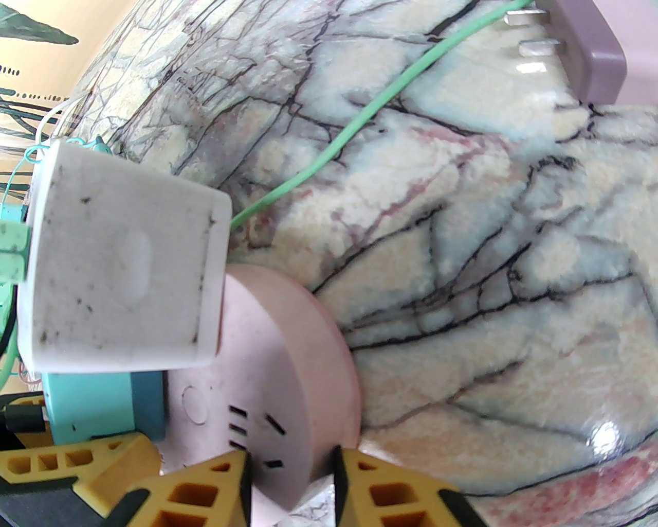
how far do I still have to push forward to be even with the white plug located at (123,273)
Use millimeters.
9 millimeters

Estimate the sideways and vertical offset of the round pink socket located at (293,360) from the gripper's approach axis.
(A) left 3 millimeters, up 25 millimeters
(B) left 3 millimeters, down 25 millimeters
A

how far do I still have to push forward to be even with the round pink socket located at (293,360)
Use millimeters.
7 millimeters

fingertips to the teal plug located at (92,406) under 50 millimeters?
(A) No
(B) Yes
A

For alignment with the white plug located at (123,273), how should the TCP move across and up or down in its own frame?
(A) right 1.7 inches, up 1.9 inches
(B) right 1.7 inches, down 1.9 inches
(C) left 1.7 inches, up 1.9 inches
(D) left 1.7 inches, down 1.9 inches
C

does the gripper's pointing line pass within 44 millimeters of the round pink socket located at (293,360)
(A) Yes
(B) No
A

